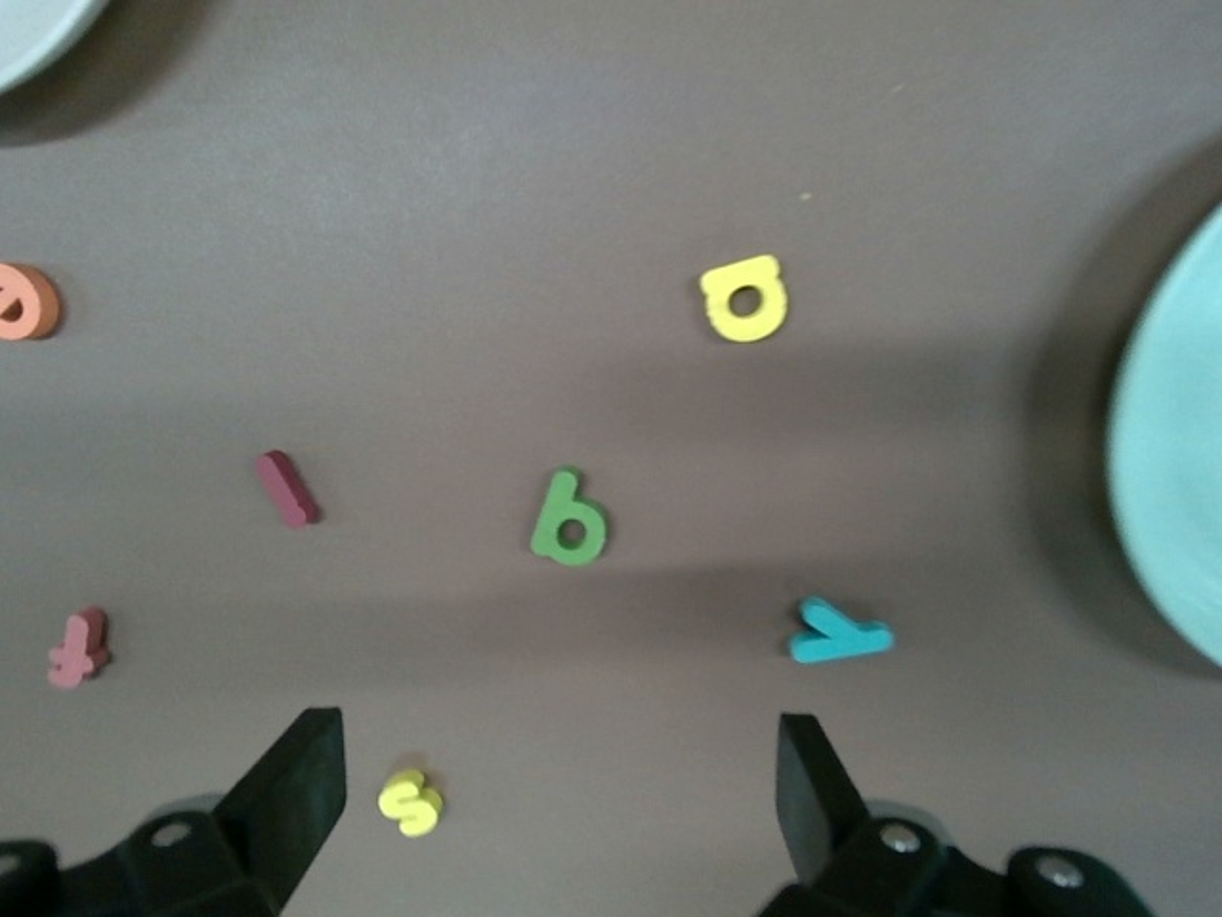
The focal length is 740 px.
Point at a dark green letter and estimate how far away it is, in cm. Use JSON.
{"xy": [569, 518], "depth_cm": 25.9}
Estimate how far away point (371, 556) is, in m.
0.274
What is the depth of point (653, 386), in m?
0.251
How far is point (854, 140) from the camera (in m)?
0.227
